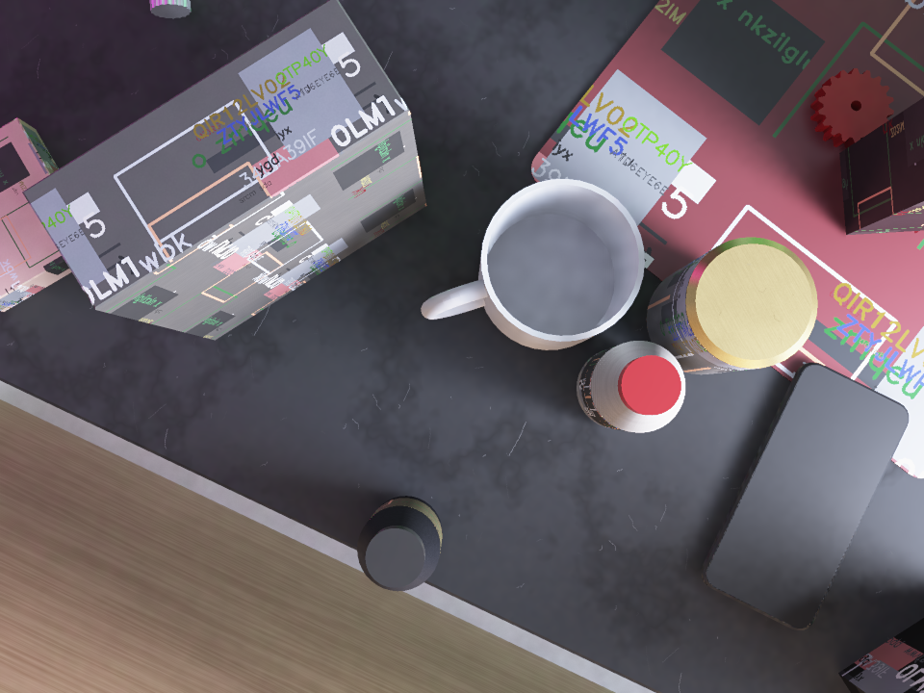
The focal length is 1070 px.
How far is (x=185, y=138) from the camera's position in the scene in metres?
0.442

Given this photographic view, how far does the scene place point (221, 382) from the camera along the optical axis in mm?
651

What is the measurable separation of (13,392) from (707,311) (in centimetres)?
106.9

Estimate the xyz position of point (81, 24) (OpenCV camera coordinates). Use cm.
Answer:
(-23.6, -20.0, 66.3)

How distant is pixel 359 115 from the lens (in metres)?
0.442

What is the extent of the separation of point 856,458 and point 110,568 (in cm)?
58.2

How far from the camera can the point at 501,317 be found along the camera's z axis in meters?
0.574

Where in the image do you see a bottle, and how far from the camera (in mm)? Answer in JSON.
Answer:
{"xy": [400, 544], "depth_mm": 542}

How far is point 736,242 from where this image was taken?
53.3 cm

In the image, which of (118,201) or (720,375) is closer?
(118,201)

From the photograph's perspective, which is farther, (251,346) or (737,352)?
(251,346)

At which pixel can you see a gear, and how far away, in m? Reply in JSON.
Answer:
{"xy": [851, 107], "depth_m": 0.657}

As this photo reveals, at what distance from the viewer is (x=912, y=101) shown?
65.9cm

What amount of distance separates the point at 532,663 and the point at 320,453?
2.339ft

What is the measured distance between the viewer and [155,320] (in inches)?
20.29

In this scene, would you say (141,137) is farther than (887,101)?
No

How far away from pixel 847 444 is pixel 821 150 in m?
0.180

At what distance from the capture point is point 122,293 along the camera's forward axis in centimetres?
44.0

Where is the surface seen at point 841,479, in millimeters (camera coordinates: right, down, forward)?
(227, 80, 638)
